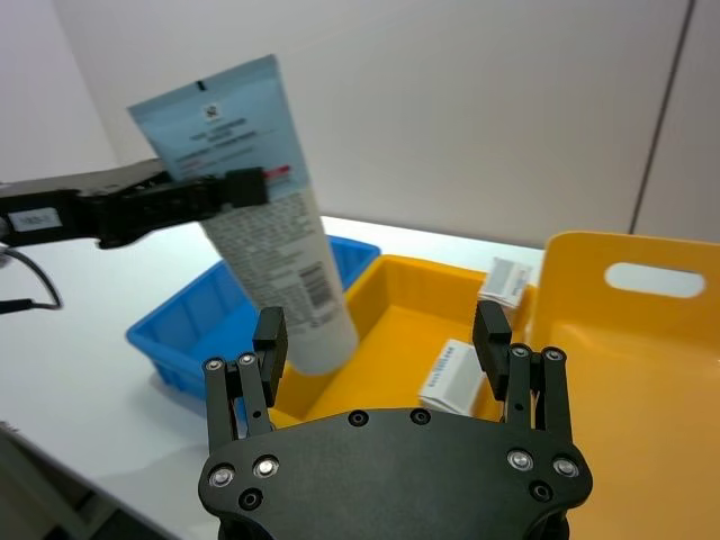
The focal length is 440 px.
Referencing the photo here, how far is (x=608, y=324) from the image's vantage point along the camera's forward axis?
461 mm

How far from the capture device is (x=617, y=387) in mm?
411

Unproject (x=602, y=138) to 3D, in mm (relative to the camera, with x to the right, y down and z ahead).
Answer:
(283, -154, 515)

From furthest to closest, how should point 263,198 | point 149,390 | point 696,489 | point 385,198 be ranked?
point 385,198 > point 149,390 > point 696,489 > point 263,198

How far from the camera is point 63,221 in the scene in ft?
0.643

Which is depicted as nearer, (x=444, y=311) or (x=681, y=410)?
(x=681, y=410)

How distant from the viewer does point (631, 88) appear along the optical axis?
1.556 ft

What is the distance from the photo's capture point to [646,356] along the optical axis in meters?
0.439

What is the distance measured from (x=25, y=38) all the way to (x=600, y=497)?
104.3 cm

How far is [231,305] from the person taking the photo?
56.1 cm

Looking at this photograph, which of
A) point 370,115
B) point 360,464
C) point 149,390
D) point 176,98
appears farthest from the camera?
point 370,115

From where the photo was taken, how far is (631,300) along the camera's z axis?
438 mm

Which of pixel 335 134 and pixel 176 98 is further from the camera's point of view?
pixel 335 134

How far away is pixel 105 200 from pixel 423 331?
37.3 centimetres

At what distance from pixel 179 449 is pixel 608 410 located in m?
0.393

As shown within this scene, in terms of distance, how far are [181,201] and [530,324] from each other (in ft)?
0.848

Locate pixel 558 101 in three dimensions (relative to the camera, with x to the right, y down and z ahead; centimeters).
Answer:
(23.1, -19.7, 51.3)

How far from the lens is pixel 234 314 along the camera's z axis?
0.563m

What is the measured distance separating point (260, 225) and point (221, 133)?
5.1cm

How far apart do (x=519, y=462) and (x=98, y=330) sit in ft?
1.960

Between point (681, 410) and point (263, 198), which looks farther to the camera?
point (681, 410)

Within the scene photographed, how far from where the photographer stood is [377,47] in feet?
1.874

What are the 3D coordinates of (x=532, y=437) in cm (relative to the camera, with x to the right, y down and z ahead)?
(4.4, 4.3, 11.3)
